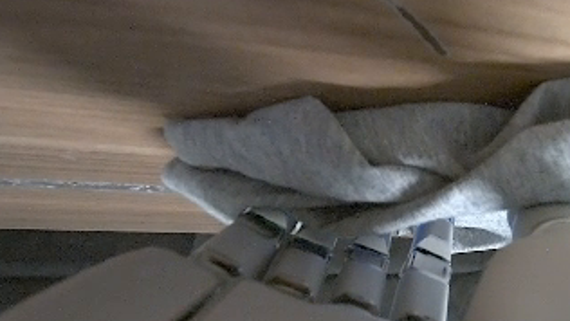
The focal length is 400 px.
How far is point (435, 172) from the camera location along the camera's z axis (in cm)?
10.6

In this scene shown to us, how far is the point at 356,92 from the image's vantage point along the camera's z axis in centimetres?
10.5

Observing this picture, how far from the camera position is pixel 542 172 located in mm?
88

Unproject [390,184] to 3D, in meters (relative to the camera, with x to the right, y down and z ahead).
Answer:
(0.029, 0.006, 0.108)

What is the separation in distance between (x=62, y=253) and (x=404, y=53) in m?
0.509

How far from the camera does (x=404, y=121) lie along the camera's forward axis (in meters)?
0.104

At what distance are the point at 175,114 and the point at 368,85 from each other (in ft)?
0.207

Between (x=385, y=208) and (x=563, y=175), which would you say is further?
(x=385, y=208)

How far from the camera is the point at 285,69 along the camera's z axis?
108mm

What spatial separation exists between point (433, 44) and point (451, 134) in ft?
0.080

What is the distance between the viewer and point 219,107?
127 mm

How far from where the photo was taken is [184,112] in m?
0.138

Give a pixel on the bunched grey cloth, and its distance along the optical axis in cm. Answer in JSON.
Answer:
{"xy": [542, 159], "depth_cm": 8.7}

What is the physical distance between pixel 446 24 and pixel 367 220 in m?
0.055

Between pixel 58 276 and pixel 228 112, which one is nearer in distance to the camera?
pixel 228 112

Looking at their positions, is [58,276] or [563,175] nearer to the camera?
[563,175]

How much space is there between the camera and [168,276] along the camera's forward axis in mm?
78

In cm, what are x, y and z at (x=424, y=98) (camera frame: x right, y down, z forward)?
(3.7, -1.5, 10.2)
